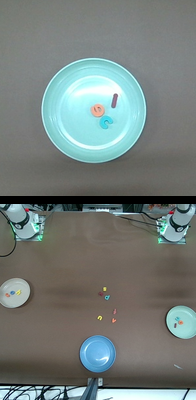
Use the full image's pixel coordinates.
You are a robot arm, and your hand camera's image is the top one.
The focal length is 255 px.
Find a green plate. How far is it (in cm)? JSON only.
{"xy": [59, 137], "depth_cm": 49.4}
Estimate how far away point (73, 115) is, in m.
0.499
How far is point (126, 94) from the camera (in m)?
0.493
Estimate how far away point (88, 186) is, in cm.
52.0
